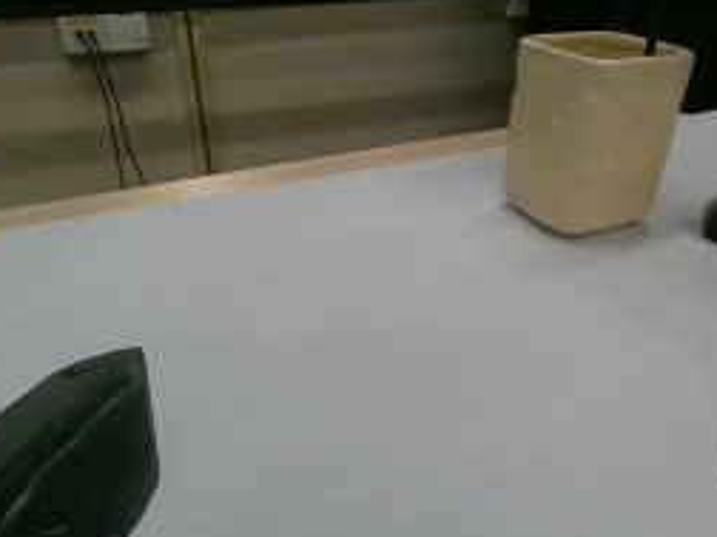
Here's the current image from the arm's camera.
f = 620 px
> Is the beige cup neither left of the centre nor in the exact middle of the photo?
yes
> If the arm reached for the image centre instead of the beige cup, which way would it need to shift to reach the beige cup, right or left?
right
